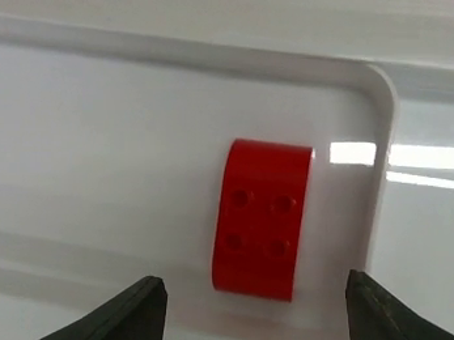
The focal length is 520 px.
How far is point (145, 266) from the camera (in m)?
0.217
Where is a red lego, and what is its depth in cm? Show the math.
Position in the image: (266, 174)
Endpoints: (249, 293), (271, 142)
Size in pixels = sqrt((271 - 249)^2 + (293 - 142)^2) = 153 px
Actual size: about 5.9 cm
Distance from the camera = focal length * actual size / size in pixels = 520 * 5.9 / 153 = 20.1 cm
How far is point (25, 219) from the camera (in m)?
0.223
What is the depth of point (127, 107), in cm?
21.6
